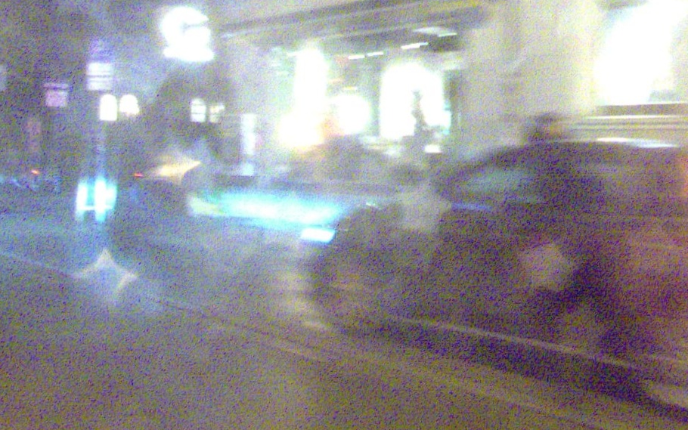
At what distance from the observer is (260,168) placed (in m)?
13.1

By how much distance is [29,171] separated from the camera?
2282 centimetres

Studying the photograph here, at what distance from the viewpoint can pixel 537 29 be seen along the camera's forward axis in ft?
28.6

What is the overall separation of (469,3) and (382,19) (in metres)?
1.61

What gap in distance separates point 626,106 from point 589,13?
115 cm

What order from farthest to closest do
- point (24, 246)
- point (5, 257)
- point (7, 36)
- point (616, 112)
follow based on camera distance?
point (7, 36)
point (24, 246)
point (5, 257)
point (616, 112)

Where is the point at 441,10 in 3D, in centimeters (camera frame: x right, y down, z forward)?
(126, -256, 951)

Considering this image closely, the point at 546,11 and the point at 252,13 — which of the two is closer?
the point at 546,11

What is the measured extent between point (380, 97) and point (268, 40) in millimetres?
5310

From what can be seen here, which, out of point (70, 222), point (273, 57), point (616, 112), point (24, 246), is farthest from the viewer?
point (70, 222)

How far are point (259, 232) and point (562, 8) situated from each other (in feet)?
19.2

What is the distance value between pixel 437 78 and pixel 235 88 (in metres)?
6.75

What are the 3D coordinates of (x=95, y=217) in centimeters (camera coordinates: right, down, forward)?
(-471, -1, 1552)

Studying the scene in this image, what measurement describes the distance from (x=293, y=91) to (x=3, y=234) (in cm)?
492

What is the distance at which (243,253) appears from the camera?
1337 cm

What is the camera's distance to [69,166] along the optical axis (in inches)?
1025

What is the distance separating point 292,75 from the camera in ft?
43.4

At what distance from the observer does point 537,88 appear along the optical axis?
28.9 feet

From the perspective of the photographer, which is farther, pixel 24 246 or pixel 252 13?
pixel 252 13

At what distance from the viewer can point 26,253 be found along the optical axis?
10.5 m

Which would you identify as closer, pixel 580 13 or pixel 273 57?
pixel 580 13

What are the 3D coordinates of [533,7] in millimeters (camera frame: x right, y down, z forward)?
(2298, -2433, 8761)

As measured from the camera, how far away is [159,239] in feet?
38.3
